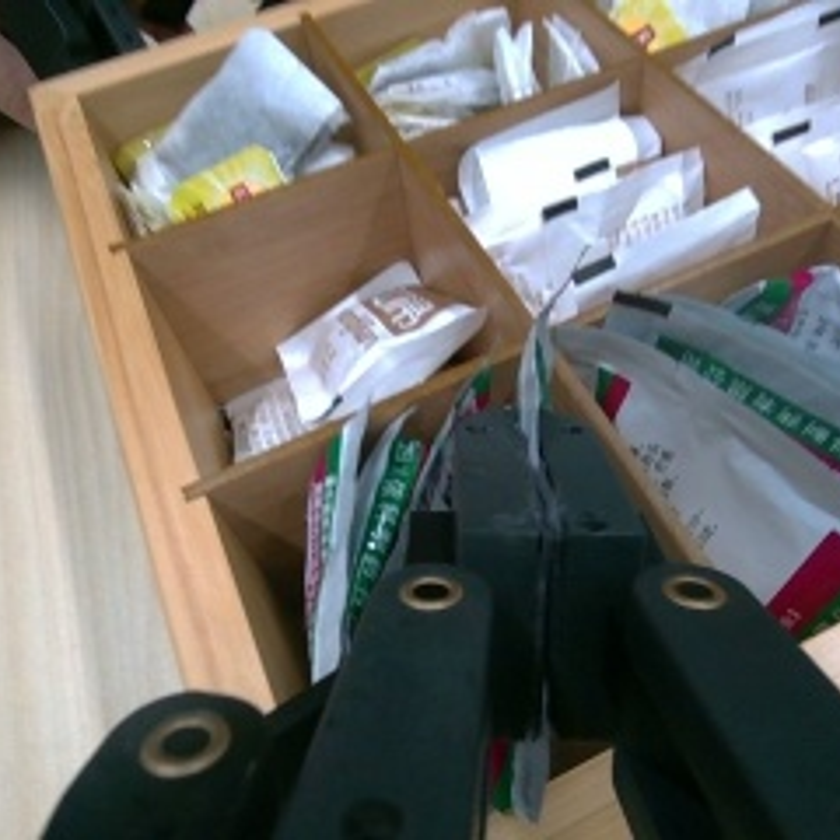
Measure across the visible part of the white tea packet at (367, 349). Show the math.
Physical size ≈ 4.2 cm
Edges: (296, 400), (445, 296)
Apparent size = √((445 - 296)² + (400 - 296)²) = 182 px
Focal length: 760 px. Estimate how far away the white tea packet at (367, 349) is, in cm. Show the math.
Distance = focal length × physical size / apparent size = 760 × 4.2 / 182 = 17.5 cm
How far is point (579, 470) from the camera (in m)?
0.089
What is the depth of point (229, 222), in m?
0.177
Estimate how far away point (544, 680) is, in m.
0.082
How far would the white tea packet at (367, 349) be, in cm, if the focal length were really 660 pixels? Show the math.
Distance = focal length × physical size / apparent size = 660 × 4.2 / 182 = 15.2 cm
